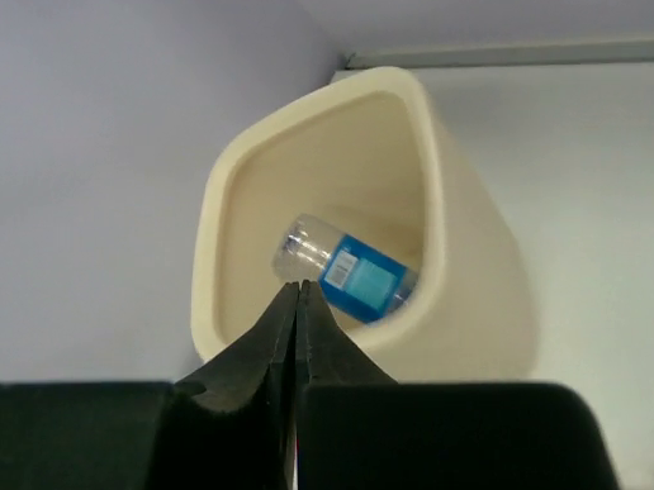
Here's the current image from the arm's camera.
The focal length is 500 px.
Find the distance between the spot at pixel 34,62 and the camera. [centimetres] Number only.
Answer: 50.3
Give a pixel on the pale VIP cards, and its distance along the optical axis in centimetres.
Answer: Not in view
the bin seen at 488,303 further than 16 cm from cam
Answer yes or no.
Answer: Yes
